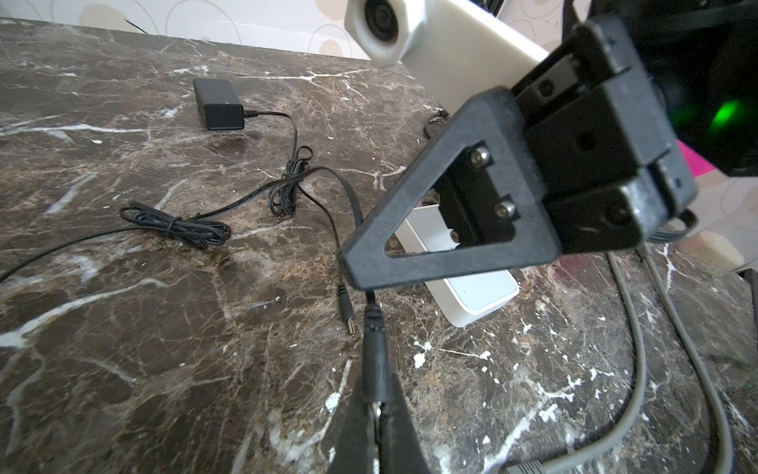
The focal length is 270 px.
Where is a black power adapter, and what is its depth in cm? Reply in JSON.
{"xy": [219, 106], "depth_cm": 25.3}
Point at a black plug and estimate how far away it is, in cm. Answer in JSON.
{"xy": [343, 298], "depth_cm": 18.8}
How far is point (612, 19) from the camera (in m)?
0.081
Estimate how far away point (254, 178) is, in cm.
24.3
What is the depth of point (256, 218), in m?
0.216
